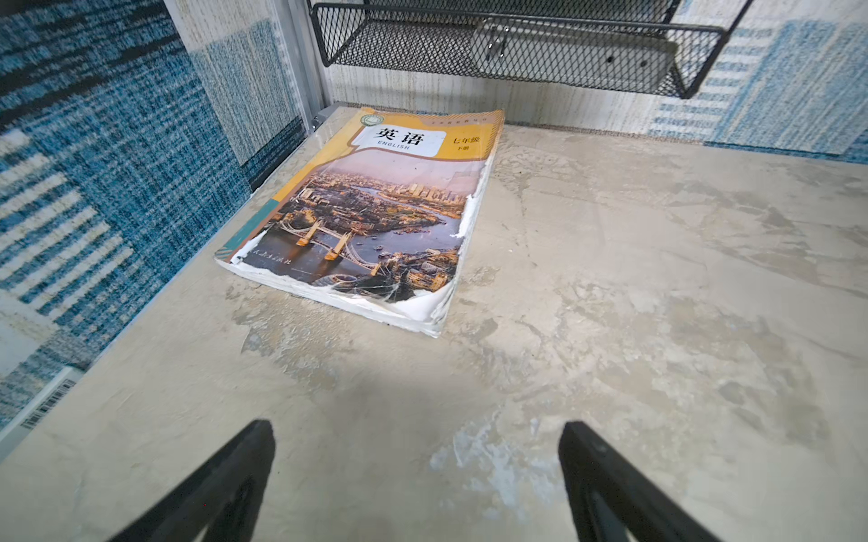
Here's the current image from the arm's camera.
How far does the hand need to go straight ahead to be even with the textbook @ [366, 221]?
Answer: Approx. 17.0 centimetres
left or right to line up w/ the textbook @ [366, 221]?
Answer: Left
